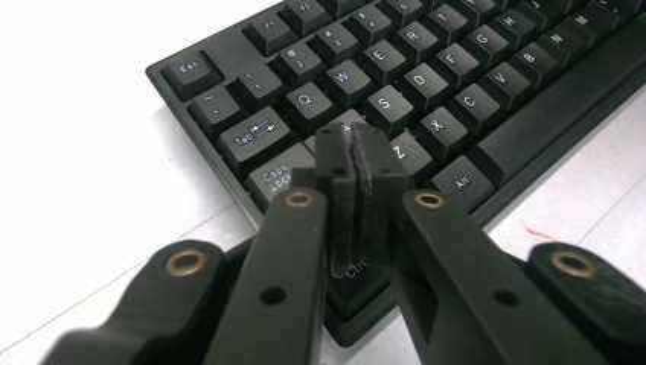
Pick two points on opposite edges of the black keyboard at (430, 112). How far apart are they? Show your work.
True span ≈ 17.2 cm
Edge pixels: (174, 112), (610, 112)
Span in the image = 610 − 174 = 436 px
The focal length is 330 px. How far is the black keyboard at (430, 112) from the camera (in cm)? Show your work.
Distance from the camera = focal length × true span / span in the image = 330 × 17.2 / 436 = 13.0 cm
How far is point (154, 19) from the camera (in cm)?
16.4
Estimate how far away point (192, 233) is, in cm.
11.9
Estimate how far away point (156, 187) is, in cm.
12.6
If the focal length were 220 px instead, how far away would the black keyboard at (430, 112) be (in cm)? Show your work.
Distance from the camera = focal length × true span / span in the image = 220 × 17.2 / 436 = 8.7 cm
